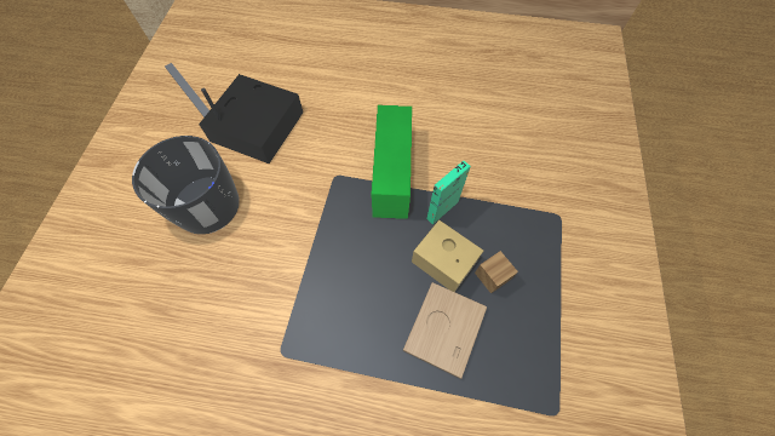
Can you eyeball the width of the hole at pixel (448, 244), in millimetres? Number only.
17
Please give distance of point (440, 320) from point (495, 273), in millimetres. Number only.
87
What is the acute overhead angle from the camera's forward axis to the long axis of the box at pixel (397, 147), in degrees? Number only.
2
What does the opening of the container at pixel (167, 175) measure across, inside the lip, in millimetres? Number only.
97
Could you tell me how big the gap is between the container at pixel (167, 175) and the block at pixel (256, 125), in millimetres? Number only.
45
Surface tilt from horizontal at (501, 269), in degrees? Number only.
0
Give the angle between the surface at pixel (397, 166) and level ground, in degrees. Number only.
0
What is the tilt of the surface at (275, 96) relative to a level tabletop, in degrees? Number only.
0
